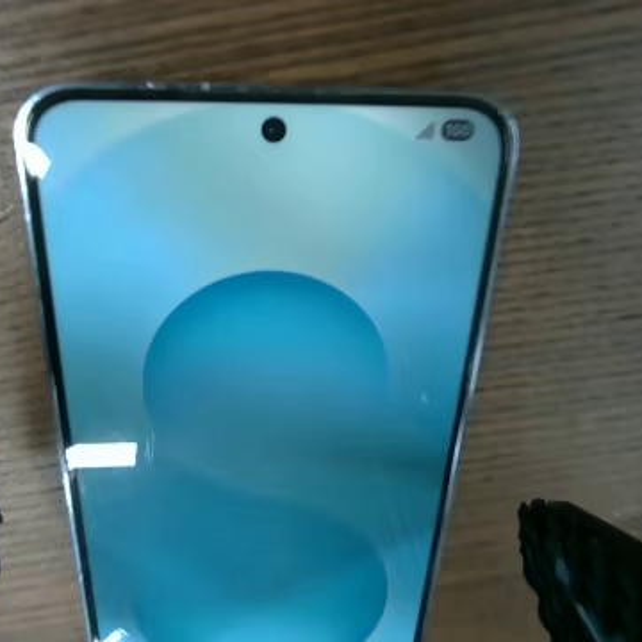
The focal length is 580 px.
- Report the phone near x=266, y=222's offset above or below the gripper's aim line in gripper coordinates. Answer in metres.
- Up: 0.047 m
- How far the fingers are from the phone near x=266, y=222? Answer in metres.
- About 0.050 m
